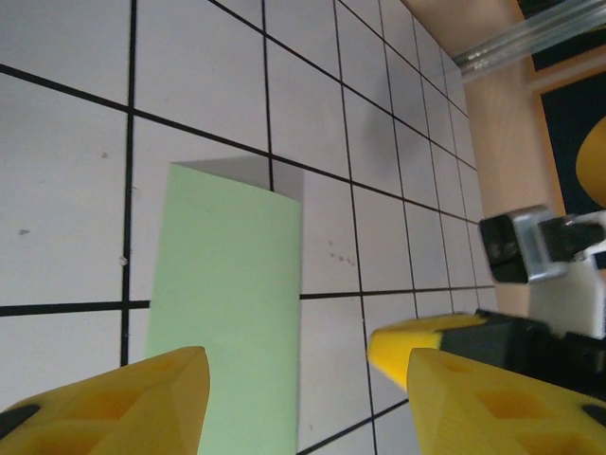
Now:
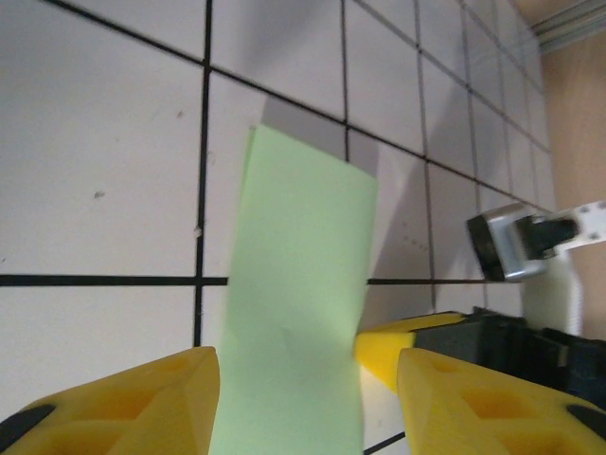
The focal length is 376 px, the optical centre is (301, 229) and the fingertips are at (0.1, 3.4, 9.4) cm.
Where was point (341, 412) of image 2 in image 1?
[274, 418]
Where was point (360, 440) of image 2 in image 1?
[295, 442]
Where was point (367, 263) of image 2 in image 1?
[297, 279]
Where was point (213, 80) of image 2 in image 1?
[137, 123]
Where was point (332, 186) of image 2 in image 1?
[257, 211]
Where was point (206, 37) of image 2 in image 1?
[130, 86]
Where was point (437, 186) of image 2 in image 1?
[364, 206]
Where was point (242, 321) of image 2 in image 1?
[169, 340]
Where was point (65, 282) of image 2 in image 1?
out of view
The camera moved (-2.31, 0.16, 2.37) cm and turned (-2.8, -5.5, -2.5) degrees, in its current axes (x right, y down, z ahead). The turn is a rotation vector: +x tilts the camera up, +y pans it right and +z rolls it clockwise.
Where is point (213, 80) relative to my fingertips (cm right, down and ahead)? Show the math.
Match in image 1: (137, 123)
Lens distortion: small
With the camera's turn undone = (137, 123) rotated by (2.8, 5.5, 2.5) degrees = (181, 101)
Disparity in x = 181 - 213 = -32 px
Pixels from centre = 181 - 301 = -120 px
Depth = (focal length * move right - pixels from centre * move ahead) / disparity = (376 * (-2.31) - (-120) * 2.37) / (-32) = (-868.56 - (-284.4)) / (-32) = -584.16 / (-32) = 18.3 cm
Right of the camera = (x - centre x) * depth / focal length = (213 - 301) * 18.3 / 376 = -4.3 cm
Down from the camera = (y - centre y) * depth / focal length = (80 - 229) * 18.3 / 376 = -7.3 cm
From the fingertips = (right, down, depth) - fingertips = (-4.3, -7.3, 18.3) - (0.1, 3.4, 9.4) = (-4.4, -10.7, 8.9) cm
Between the fingers? no
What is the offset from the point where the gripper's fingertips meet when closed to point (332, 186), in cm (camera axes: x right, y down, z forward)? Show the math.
Match in image 1: (257, 211)
Lens distortion: small
With the camera's turn undone = (257, 211) rotated by (2.8, 5.5, 2.5) degrees = (294, 192)
Disparity in x = 294 - 332 = -38 px
Pixels from centre = 294 - 301 = -7 px
Depth = (focal length * move right - pixels from centre * move ahead) / disparity = (376 * (-2.31) - (-7) * 2.37) / (-38) = (-868.56 - (-16.59)) / (-38) = -851.97 / (-38) = 22.4 cm
Right of the camera = (x - centre x) * depth / focal length = (332 - 301) * 22.4 / 376 = 1.8 cm
Down from the camera = (y - centre y) * depth / focal length = (186 - 229) * 22.4 / 376 = -2.6 cm
From the fingertips = (right, down, depth) - fingertips = (1.8, -2.6, 22.4) - (0.1, 3.4, 9.4) = (1.7, -6.0, 13.0) cm
Between the fingers? no
